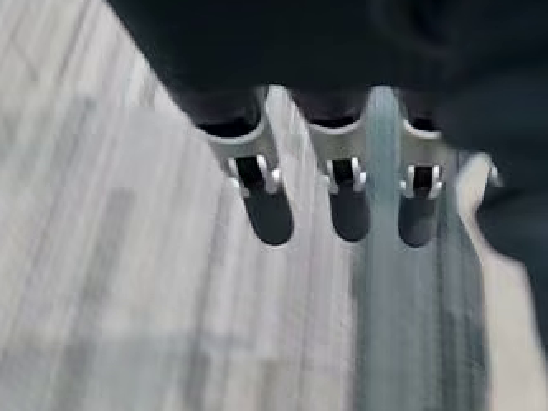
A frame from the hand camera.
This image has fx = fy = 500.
- depth to pixel (405, 236): 188 mm
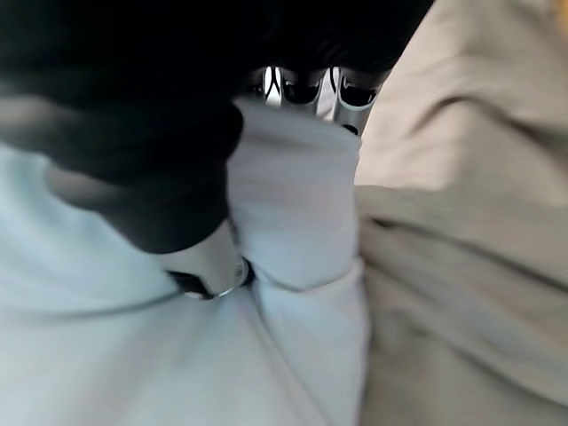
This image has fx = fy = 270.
- depth to pixel (282, 142): 84 mm
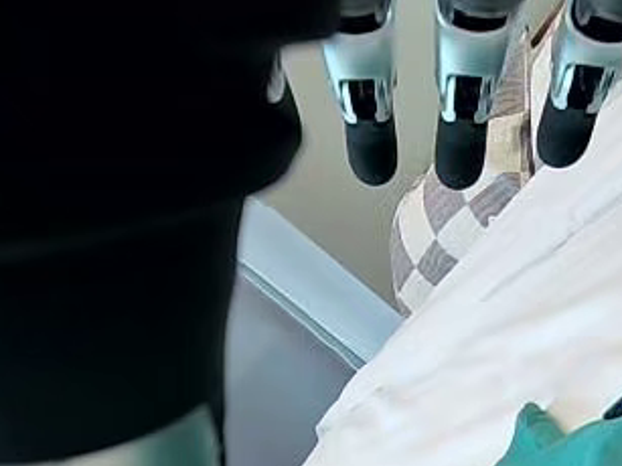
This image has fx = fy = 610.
- depth to pixel (556, 213): 738 mm
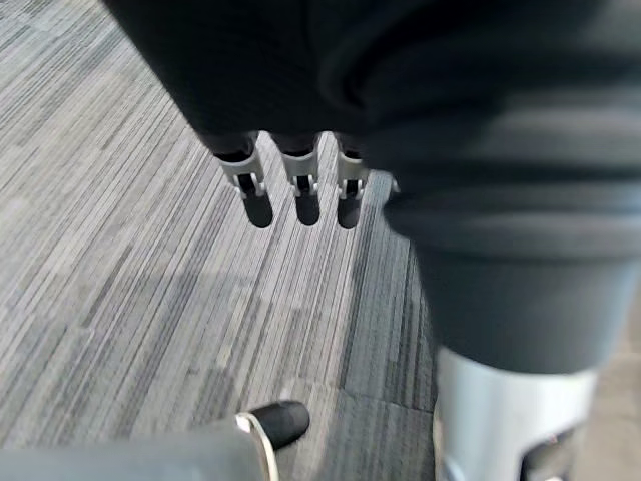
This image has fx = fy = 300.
- depth to pixel (448, 246): 66 mm
